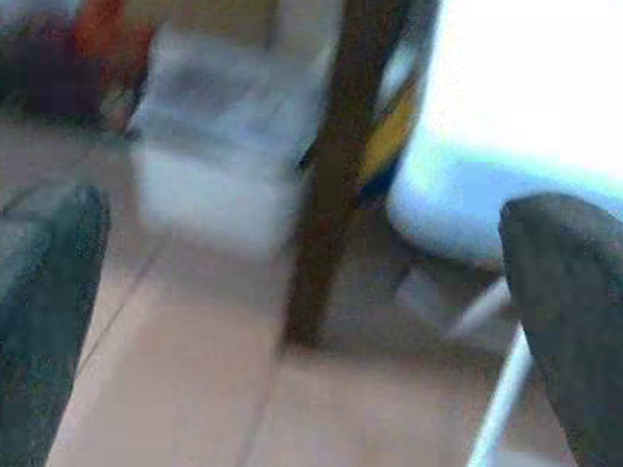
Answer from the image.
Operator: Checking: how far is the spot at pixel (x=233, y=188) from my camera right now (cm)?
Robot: About 103 centimeters.
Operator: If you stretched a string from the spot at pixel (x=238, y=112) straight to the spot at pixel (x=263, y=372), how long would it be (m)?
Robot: About 0.42 meters.
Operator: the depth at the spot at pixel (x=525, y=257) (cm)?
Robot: About 10 centimeters.
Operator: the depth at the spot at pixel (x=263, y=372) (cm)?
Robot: About 96 centimeters.
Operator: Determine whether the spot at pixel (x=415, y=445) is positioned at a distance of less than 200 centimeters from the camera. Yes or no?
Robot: Yes.
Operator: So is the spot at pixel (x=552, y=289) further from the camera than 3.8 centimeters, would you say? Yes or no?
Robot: Yes.
